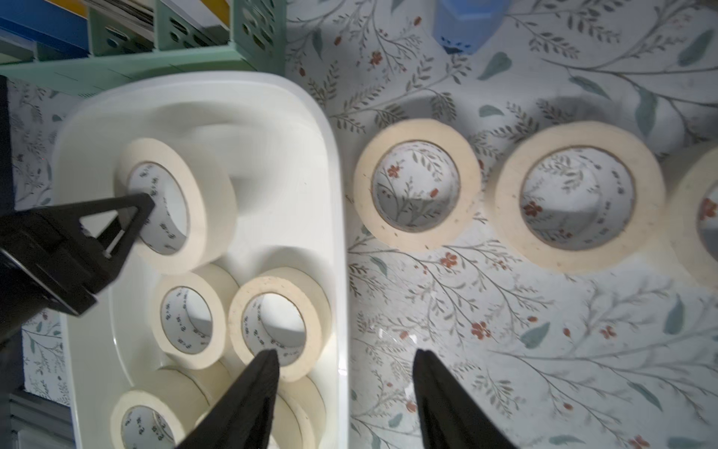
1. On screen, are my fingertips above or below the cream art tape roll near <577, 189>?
below
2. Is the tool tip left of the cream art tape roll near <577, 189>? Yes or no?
yes
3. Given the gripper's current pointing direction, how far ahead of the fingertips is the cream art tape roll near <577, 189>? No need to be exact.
roughly 6 in
